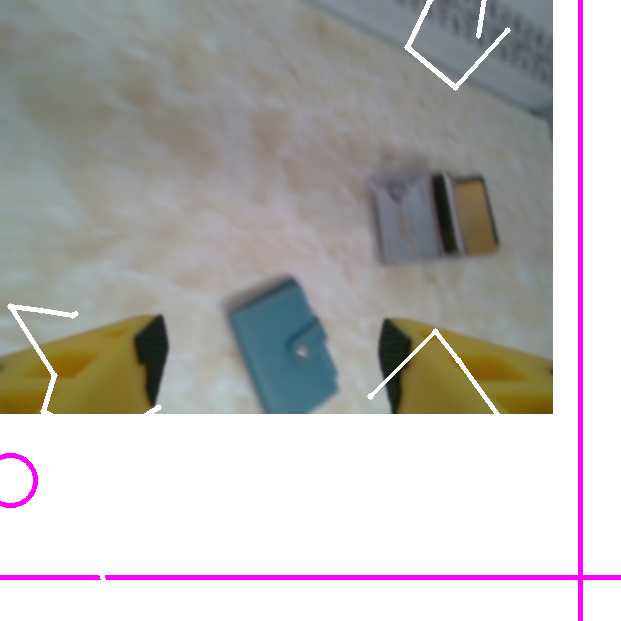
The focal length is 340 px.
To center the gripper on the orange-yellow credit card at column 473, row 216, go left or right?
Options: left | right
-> right
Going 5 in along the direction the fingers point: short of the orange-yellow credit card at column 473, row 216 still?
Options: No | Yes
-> Yes
